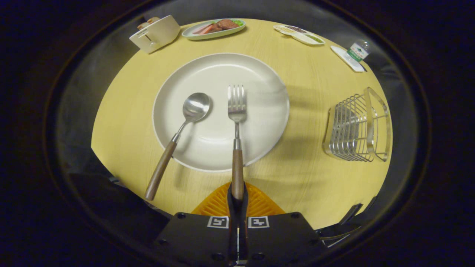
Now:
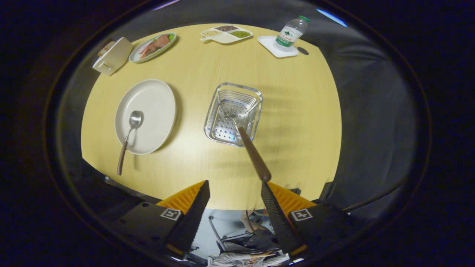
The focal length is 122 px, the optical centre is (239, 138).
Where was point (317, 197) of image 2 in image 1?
[363, 210]
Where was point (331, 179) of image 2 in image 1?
[376, 194]
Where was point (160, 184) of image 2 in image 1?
hidden
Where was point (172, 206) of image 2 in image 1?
on the gripper
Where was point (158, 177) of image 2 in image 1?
hidden
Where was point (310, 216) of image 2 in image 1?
on the gripper
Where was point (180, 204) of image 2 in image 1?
on the gripper
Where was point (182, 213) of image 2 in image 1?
on the gripper
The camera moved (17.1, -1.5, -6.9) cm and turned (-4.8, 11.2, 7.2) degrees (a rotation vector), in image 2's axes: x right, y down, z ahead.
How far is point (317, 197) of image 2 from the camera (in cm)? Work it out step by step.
Match in image 1: (363, 210)
Lens distortion: too large to triangulate
Depth by eye ≈ 31.9 cm
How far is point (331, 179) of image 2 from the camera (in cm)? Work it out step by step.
Match in image 1: (376, 194)
Lens distortion: too large to triangulate
Depth by eye ≈ 32.7 cm
